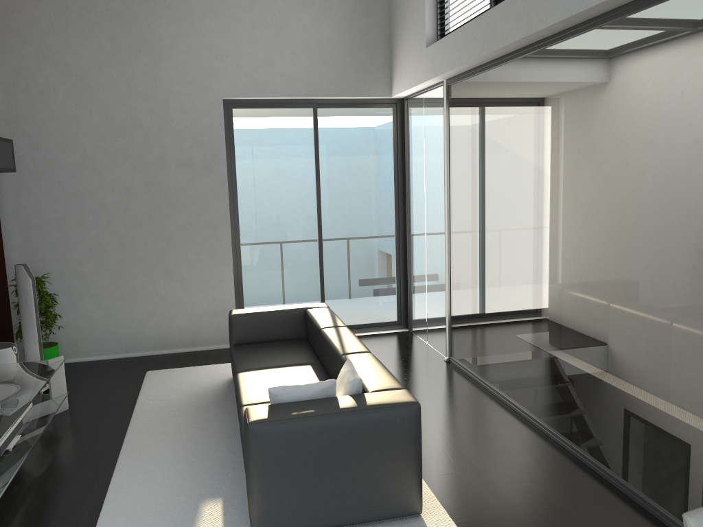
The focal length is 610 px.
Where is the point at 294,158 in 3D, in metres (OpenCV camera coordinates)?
(-0.64, -1.17, 6.76)

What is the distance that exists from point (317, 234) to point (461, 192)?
2036mm

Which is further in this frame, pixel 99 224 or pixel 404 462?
pixel 99 224

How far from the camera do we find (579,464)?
384 cm

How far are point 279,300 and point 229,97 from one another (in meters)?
2.28

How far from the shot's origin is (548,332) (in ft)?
13.7

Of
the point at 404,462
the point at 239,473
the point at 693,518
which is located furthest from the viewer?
the point at 239,473

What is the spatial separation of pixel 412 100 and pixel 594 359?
12.6 ft

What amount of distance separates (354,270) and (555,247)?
337cm

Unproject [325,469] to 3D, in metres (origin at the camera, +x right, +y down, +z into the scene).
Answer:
(-0.13, 1.05, 3.10)

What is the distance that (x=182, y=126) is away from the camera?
636 centimetres

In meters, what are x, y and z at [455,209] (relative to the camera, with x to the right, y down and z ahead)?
(0.96, -0.50, 5.63)

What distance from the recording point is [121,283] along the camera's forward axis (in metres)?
6.43

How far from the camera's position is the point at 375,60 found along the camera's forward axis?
6.72m

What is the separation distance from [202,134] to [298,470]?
4317 mm

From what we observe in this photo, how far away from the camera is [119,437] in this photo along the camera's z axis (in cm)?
448

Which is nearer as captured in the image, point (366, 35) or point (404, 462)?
point (404, 462)

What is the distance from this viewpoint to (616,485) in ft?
11.6

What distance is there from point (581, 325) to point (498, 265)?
45.6 inches

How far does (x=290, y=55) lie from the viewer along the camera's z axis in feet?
21.3

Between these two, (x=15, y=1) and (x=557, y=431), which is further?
(x=15, y=1)

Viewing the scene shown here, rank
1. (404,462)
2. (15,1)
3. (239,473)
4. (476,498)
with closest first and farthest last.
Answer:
(404,462) < (476,498) < (239,473) < (15,1)

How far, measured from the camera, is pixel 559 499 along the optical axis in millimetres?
3445
